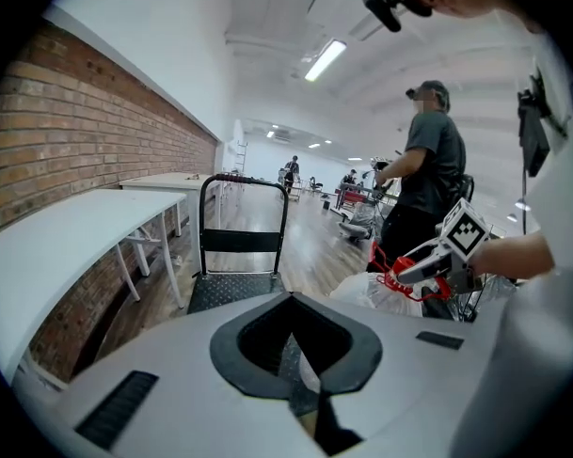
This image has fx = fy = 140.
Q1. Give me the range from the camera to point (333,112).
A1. 309 cm.

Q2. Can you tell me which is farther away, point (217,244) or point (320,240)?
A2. Point (320,240).

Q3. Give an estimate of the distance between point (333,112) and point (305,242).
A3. 367 cm.

